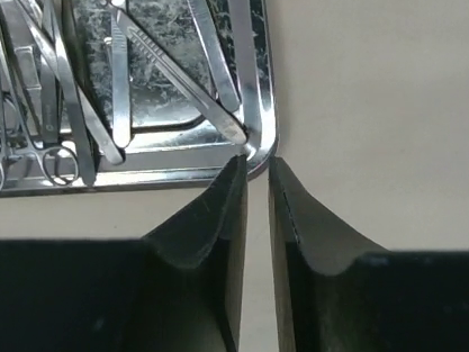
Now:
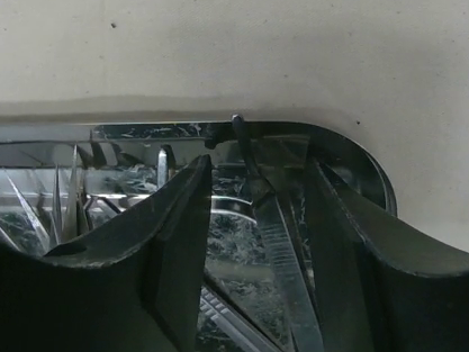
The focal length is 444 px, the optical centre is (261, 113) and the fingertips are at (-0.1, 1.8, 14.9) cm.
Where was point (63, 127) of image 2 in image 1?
out of view
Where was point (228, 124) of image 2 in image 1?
out of view
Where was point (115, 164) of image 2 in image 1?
out of view
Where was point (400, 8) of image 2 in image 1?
out of view
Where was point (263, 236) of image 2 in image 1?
out of view
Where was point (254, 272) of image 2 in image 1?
[181, 25]
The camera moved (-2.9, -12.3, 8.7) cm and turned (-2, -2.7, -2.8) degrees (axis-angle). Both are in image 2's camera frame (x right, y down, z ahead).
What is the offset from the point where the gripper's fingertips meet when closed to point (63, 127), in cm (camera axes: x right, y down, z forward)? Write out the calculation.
Match in image 1: out of view, so can't triangulate
Depth ≈ 15.8 cm
Right of the camera = (x − centre x) × depth ÷ focal length = (63 − 261) × 15.8 ÷ 444 = -7.0 cm
Down from the camera = (y − centre y) × depth ÷ focal length = (127 − 113) × 15.8 ÷ 444 = 0.5 cm
Offset = (right, down, depth) − fingertips = (-7.0, 0.5, 15.8) − (-0.1, 1.8, 14.9) = (-6.9, -1.3, 0.9) cm
If I closed now, would that point be between the fingertips? no
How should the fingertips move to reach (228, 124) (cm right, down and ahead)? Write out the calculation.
Match in image 1: out of view, so can't triangulate
Depth ≈ 14.9 cm
Right of the camera = (x − centre x) × depth ÷ focal length = (228 − 261) × 14.9 ÷ 444 = -1.1 cm
Down from the camera = (y − centre y) × depth ÷ focal length = (124 − 113) × 14.9 ÷ 444 = 0.4 cm
Offset = (right, down, depth) − fingertips = (-1.1, 0.4, 14.9) − (-0.1, 1.8, 14.9) = (-1.0, -1.4, 0.0) cm
If I closed now, would that point be between the fingertips? maybe
